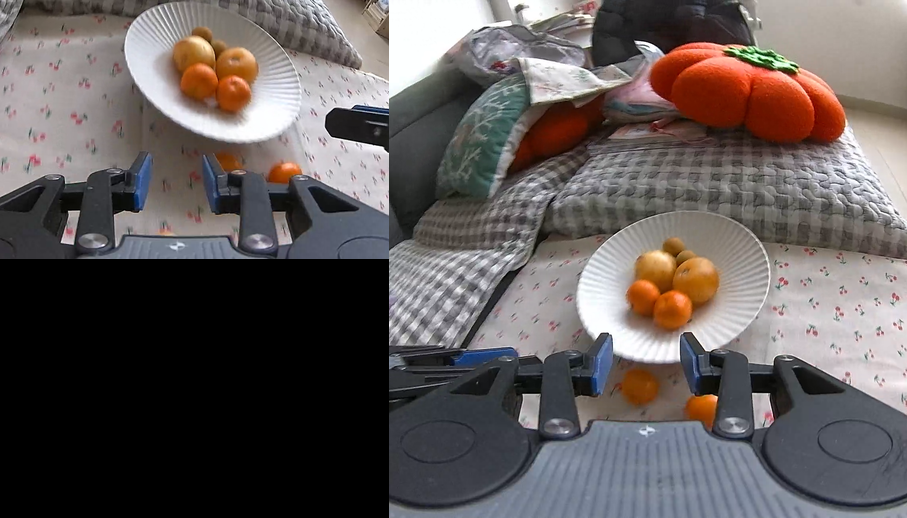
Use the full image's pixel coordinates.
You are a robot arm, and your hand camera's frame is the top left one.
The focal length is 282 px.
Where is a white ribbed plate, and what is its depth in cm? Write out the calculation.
Pixel: (147, 33)
Edge pixels: (131, 25), (295, 119)
Size in the image = sqrt((295 - 131)^2 + (119 - 25)^2) = 189 px
Real size: about 21.0 cm
Distance = focal length * real size / size in the image = 282 * 21.0 / 189 = 31.3 cm
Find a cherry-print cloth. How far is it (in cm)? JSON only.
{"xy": [53, 101], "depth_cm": 27.3}
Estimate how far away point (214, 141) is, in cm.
29.3
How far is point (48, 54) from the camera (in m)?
0.303
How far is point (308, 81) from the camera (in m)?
0.400
